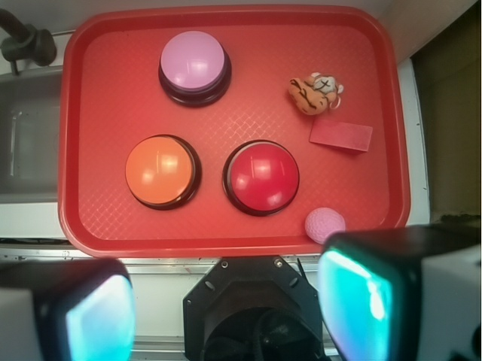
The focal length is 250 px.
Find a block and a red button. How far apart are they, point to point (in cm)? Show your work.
Block: pixel (340, 135), depth ≈ 30.2 cm
Red button: pixel (261, 177), depth ≈ 27.0 cm
Difference in the image plane ≈ 11.5 cm
Depth difference = 30.2 − 27.0 = 3.2 cm
Straight-line distance = √(difference in the image plane² + depth difference²) = √(11.5² + 3.2²) = 11.9 cm
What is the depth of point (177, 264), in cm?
31.3
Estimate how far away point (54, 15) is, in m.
0.315
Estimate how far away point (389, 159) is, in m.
0.305
